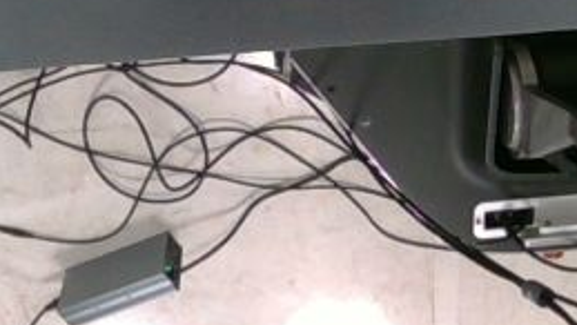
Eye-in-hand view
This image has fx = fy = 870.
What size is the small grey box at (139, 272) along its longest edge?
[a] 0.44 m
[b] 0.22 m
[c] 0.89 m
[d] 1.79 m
b
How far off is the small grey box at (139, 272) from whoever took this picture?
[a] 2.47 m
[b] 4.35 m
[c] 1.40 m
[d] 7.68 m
c
